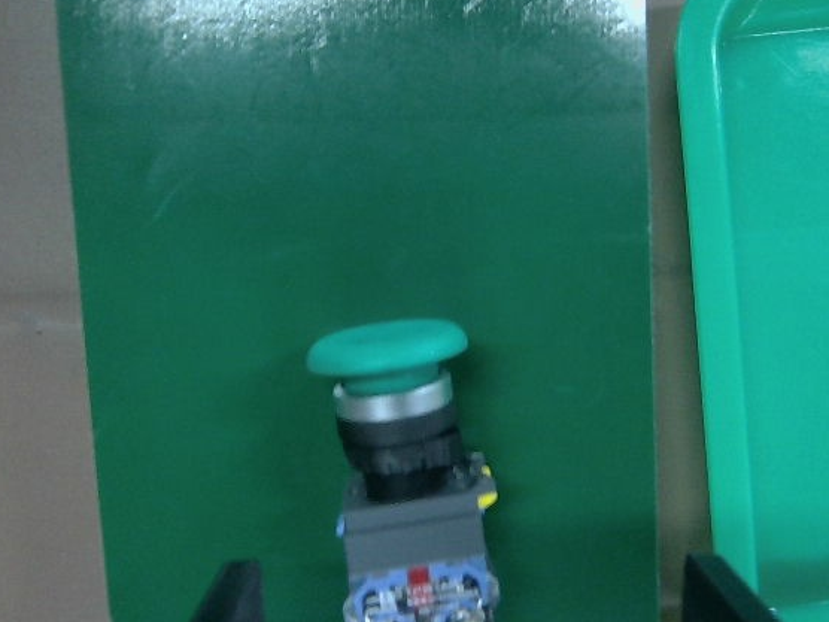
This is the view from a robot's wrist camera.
- left/right + up/down from the gripper's centerline to the green tray at [783, 46]
Use m. Leave out the unit. Count right and down as positive.
= (+0.120, -0.150)
- Along the approach direction, how far must the gripper still advance to reach the green tray at [783, 46], in m? Leave out the unit.
= 0.102
